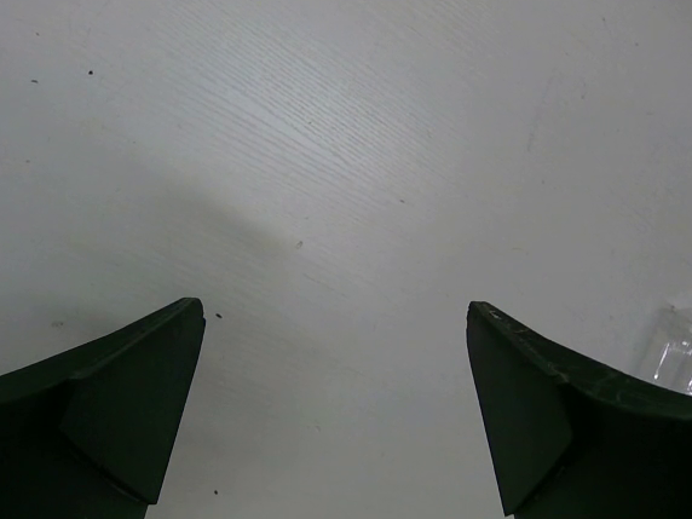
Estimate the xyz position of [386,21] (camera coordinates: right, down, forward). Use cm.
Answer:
(2.6, -15.2, 30.0)

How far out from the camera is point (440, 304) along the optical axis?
0.34 m

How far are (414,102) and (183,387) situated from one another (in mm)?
244

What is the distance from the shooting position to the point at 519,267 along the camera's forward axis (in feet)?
1.16

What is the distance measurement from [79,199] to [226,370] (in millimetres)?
130

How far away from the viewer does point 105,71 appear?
0.26 meters

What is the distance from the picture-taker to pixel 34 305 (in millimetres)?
257

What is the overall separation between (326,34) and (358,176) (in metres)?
0.09

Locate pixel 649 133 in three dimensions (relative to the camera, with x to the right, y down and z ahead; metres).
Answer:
(0.245, -0.102, 0.378)

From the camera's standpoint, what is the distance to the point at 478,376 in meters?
0.14

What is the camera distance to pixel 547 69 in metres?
0.34

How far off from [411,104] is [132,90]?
16.9 centimetres

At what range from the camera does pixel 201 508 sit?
0.978ft

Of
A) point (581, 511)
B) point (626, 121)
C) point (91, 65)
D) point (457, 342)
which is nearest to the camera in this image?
point (581, 511)

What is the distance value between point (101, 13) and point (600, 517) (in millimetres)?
300

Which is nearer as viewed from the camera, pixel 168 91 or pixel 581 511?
pixel 581 511

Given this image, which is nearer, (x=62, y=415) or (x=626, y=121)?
(x=62, y=415)

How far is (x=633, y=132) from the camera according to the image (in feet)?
1.22

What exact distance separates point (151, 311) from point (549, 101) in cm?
30.8

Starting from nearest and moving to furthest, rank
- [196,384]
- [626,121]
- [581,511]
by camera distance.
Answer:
1. [581,511]
2. [196,384]
3. [626,121]

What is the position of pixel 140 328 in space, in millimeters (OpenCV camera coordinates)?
(-50, 17, 116)

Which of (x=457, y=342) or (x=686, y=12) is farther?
(x=686, y=12)

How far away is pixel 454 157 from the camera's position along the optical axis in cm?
32.5
